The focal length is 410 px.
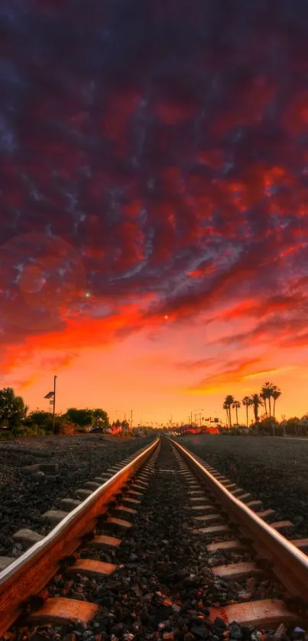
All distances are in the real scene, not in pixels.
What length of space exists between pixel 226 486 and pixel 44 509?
3822 millimetres

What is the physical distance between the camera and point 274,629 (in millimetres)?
2445

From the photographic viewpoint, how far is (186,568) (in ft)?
11.7

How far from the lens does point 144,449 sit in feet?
63.8

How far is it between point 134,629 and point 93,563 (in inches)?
44.5

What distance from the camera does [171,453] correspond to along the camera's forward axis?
20766 millimetres

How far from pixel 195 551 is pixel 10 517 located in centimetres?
233

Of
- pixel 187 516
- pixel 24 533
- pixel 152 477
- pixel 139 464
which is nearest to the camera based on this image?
pixel 24 533

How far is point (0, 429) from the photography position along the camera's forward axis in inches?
2019

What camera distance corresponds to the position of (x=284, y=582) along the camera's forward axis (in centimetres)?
294

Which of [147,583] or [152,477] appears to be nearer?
[147,583]

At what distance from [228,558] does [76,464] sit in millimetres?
8508

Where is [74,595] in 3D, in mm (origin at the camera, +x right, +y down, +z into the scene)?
(-549, 1899, 2832)

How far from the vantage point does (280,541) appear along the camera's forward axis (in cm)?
339

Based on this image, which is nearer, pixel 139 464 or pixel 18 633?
pixel 18 633

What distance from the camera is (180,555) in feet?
12.9

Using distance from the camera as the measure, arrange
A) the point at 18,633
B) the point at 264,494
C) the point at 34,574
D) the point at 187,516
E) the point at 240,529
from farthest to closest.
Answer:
the point at 264,494
the point at 187,516
the point at 240,529
the point at 34,574
the point at 18,633

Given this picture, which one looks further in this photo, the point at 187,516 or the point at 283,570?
the point at 187,516

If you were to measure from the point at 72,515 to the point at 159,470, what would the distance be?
25.9 feet

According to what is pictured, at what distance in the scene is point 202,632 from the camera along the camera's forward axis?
2381mm

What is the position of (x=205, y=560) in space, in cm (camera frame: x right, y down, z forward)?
(48, 222, 380)

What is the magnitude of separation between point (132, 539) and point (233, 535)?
1.13 meters

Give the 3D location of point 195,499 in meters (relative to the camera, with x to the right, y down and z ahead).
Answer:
(0.67, 2.91, 6.68)
